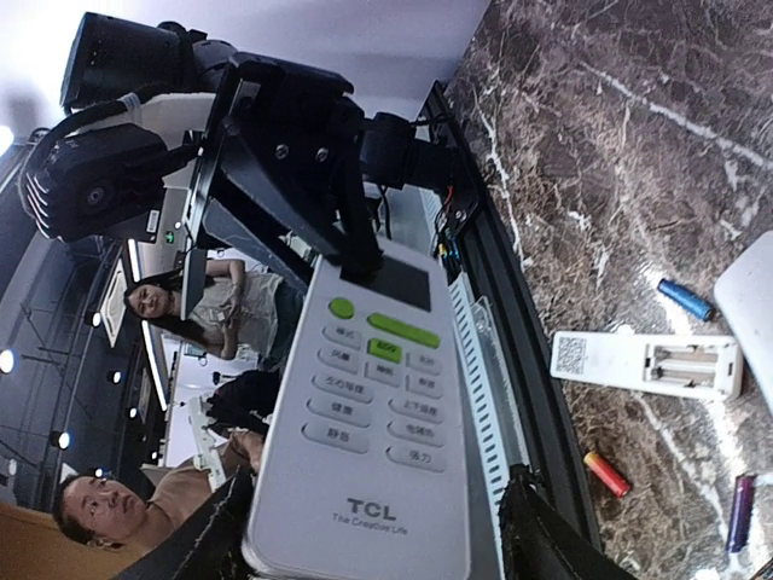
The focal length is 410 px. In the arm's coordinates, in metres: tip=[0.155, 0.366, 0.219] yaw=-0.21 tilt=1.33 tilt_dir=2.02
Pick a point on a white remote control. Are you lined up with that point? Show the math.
White remote control: at (360, 494)
Where the gripper would land if lowered vertically: (376, 500)
Gap right in the picture ≈ 0.002 m
Gap up in the picture ≈ 0.001 m
Picture right, in the arm's axes = (cos(yaw), sin(yaw)) = (cos(-0.21), sin(-0.21)) = (0.978, -0.208)
Picture up, in the arm's axes = (-sin(yaw), cos(yaw)) = (0.208, 0.978)
Move = gap right × picture right + gap up × picture up = 0.002 × (0.978, -0.208) + 0.001 × (0.208, 0.978) = (0.002, 0.001) m
Goal = tip + move = (0.155, 0.366) + (0.002, 0.001) = (0.157, 0.367) m
Distance to move = √(0.002² + 0.001²) = 0.002 m
Lined up (within 0.02 m)? 0.002 < 0.02, so yes
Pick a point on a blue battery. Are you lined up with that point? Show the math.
Blue battery: at (678, 293)
Where the gripper would land if lowered vertically: (376, 500)
Gap right in the picture ≈ -0.008 m, ignoring height (the point only appears right of the landing spot because of the viewpoint)
Gap up in the picture ≈ 0.092 m
Picture right, in the arm's axes = (cos(yaw), sin(yaw)) = (cos(-0.21), sin(-0.21)) = (0.978, -0.208)
Picture up, in the arm's axes = (-sin(yaw), cos(yaw)) = (0.208, 0.978)
Move = gap right × picture right + gap up × picture up = -0.008 × (0.978, -0.208) + 0.092 × (0.208, 0.978) = (0.011, 0.092) m
Goal = tip + move = (0.155, 0.366) + (0.011, 0.092) = (0.166, 0.458) m
Distance to move = √(0.011² + 0.092²) = 0.093 m
Lined up (within 0.02 m)? 0.093 ≥ 0.02, so no
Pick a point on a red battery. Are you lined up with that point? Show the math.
Red battery: at (605, 471)
Where the gripper would land if lowered vertically: (376, 500)
Gap right in the picture ≈ -0.091 m, ignoring height (the point only appears right of the landing spot because of the viewpoint)
Gap up in the picture ≈ -0.006 m, ignoring height (the point only appears above the landing spot because of the viewpoint)
Picture right, in the arm's axes = (cos(yaw), sin(yaw)) = (cos(-0.21), sin(-0.21)) = (0.978, -0.208)
Picture up, in the arm's axes = (-sin(yaw), cos(yaw)) = (0.208, 0.978)
Move = gap right × picture right + gap up × picture up = -0.091 × (0.978, -0.208) + (-0.006) × (0.208, 0.978) = (-0.090, 0.013) m
Goal = tip + move = (0.155, 0.366) + (-0.090, 0.013) = (0.065, 0.379) m
Distance to move = √((-0.090)² + 0.013²) = 0.091 m
Lined up (within 0.02 m)? 0.091 ≥ 0.02, so no
